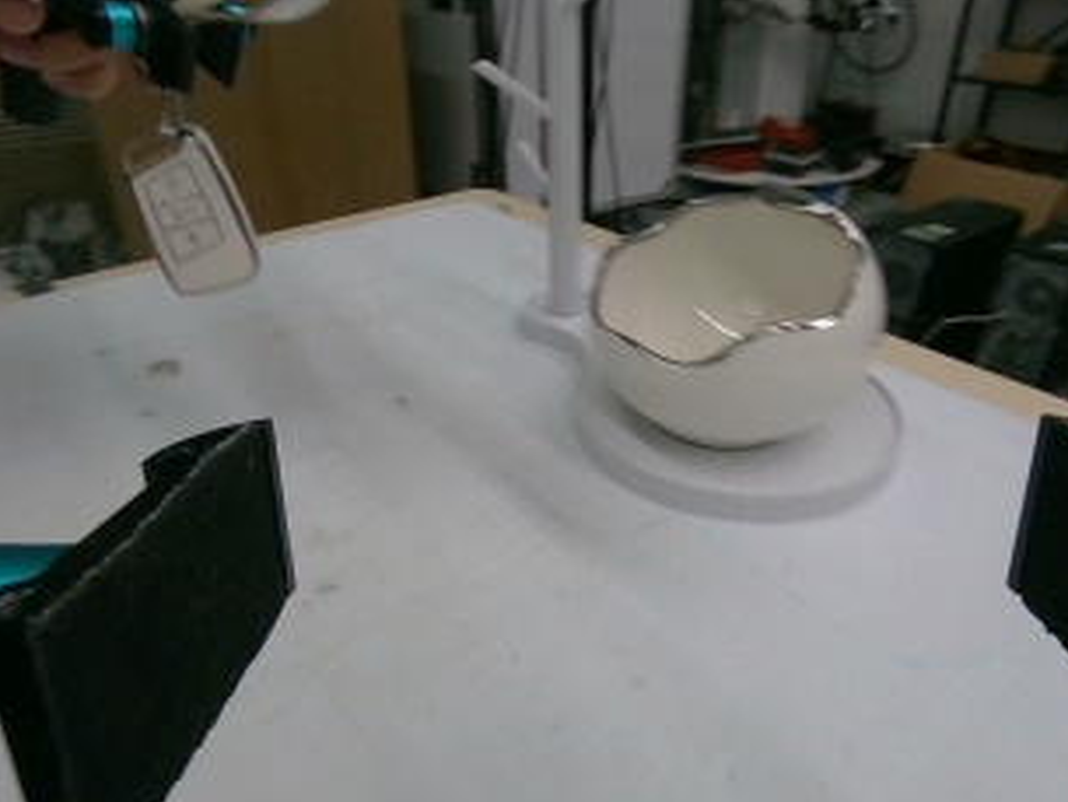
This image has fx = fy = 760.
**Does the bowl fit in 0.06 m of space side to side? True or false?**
false

